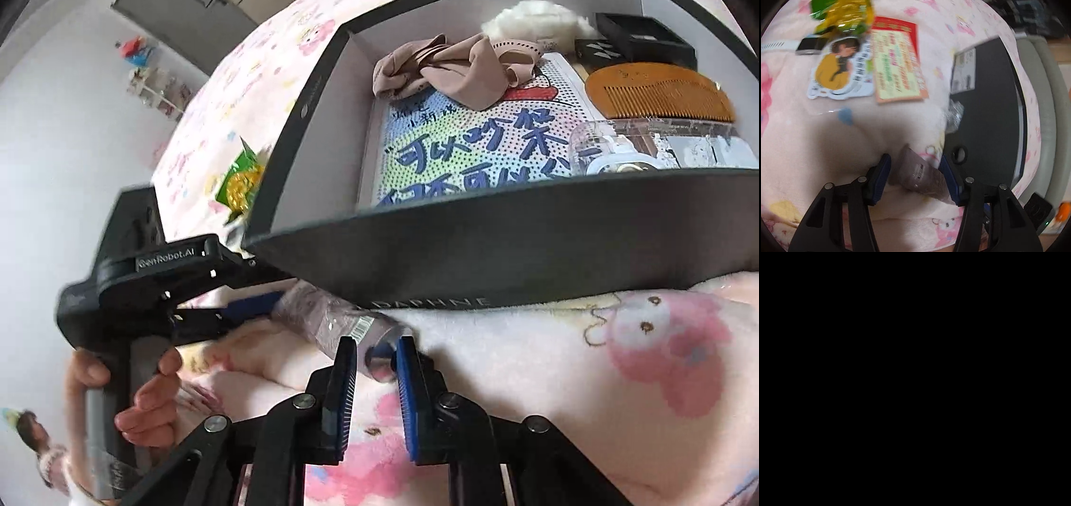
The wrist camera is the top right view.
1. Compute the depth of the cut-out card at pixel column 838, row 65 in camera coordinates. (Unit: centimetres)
Somewhere near 7.8 centimetres.
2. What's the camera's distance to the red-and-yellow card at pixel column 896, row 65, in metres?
Roughly 0.105 metres.
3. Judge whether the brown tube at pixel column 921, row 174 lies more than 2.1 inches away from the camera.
Yes
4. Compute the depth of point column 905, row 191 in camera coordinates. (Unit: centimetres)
10.7 centimetres, roughly.
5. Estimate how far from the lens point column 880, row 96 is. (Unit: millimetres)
Somewhere near 96 millimetres.
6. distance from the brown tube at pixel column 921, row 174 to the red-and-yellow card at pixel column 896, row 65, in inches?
The distance is about 4.2 inches.
